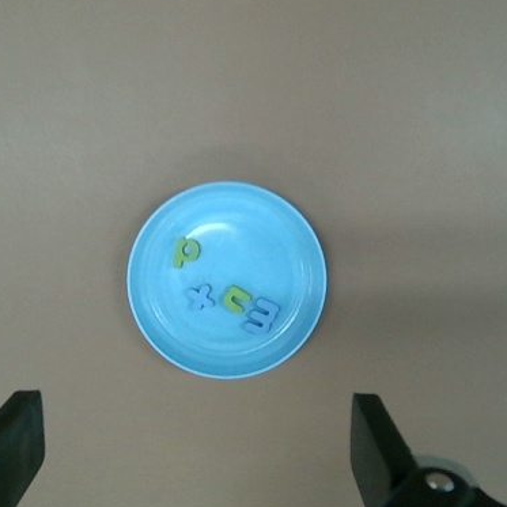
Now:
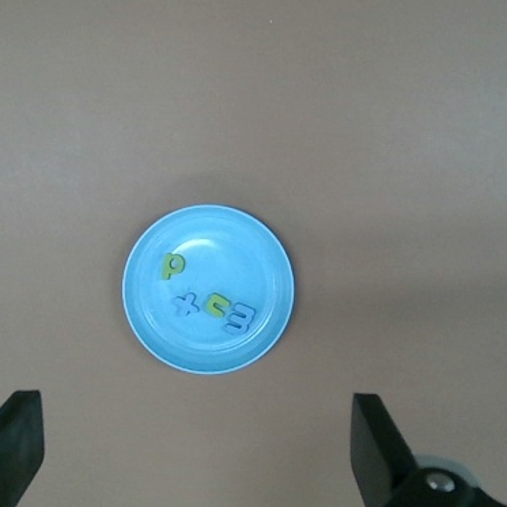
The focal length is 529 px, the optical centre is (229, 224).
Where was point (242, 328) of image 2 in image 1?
[264, 326]
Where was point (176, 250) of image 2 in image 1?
[190, 234]
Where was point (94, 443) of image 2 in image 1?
[89, 452]
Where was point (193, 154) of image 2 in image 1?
[214, 123]
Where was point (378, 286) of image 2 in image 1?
[422, 283]
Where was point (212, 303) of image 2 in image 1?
[230, 297]
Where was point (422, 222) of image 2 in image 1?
[475, 211]
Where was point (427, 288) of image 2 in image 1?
[478, 288]
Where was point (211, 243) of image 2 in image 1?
[231, 228]
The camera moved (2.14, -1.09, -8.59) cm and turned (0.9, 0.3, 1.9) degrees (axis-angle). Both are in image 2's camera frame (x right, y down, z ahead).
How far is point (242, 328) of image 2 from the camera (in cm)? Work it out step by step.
Same point in image 1: (264, 326)
Lens distortion: small
Without the rotation = (264, 326) rotated by (-0.9, -0.3, -1.9) degrees = (265, 333)
Disparity in x = 265 - 242 = 23 px
Pixels from centre = 265 - 229 = 36 px
Depth = (focal length · move right - pixels from centre · move ahead) / disparity = (529 · 2.14 - 36 · (-8.59)) / 23 = (1132.06 - (-309.24)) / 23 = 1441.3 / 23 = 62.7 cm
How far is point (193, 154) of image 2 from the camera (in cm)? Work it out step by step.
Same point in image 1: (214, 123)
Lens distortion: small
Without the rotation = (214, 123) rotated by (-0.9, -0.3, -1.9) degrees = (208, 132)
Disparity in y = 132 - 154 = -22 px
Pixels from centre = 132 - 224 = -92 px
Depth = (focal length · move down - pixels from centre · move ahead) / disparity = (529 · (-1.09) - (-92) · (-8.59)) / (-22) = (-576.61 - 790.28) / (-22) = -1366.89 / (-22) = 62.1 cm
